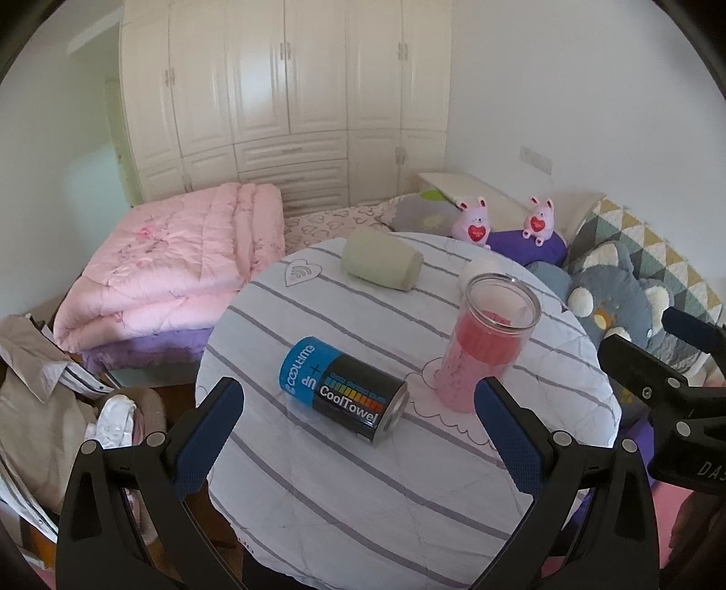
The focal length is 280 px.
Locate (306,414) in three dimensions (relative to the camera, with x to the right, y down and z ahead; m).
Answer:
(-0.051, 0.118, 0.265)

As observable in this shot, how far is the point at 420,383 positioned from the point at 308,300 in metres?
0.20

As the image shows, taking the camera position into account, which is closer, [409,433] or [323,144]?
[409,433]

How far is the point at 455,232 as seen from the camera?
0.77 m

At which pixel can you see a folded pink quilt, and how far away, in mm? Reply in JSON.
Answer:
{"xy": [173, 259], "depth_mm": 788}

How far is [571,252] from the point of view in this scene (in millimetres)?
809

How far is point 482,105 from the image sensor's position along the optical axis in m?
1.36

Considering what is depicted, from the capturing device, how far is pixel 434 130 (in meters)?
1.81

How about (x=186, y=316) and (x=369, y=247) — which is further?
(x=186, y=316)

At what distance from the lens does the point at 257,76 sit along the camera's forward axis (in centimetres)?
131.0

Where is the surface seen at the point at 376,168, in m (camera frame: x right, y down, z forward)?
(0.153, -0.982, 1.939)

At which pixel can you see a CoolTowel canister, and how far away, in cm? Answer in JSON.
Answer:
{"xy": [345, 393], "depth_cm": 22.6}

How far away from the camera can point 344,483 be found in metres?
0.21

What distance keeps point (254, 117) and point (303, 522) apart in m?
2.03

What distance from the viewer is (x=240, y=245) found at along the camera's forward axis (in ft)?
3.08

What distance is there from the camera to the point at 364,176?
196.3cm

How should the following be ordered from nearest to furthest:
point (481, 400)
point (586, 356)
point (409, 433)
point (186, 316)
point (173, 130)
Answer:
1. point (481, 400)
2. point (409, 433)
3. point (586, 356)
4. point (186, 316)
5. point (173, 130)

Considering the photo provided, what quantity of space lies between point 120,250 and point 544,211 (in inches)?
65.19

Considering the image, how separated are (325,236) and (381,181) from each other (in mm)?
908
